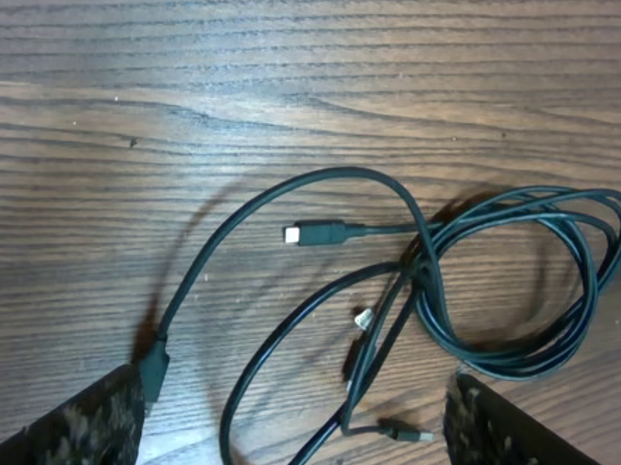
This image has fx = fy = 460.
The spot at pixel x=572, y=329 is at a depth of 26.6 centimetres.
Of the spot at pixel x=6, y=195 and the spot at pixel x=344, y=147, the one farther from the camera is the spot at pixel x=344, y=147.
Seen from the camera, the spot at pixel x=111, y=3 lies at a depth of 18.0 centimetres.
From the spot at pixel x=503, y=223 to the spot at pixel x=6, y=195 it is 23.9 centimetres.
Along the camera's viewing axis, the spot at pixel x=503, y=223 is 25.0 centimetres out.
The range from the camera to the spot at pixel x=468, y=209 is 24.0 centimetres.
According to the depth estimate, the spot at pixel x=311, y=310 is 22.7 centimetres from the camera.
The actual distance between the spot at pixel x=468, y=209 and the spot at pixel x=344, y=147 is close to 7.4 centimetres.
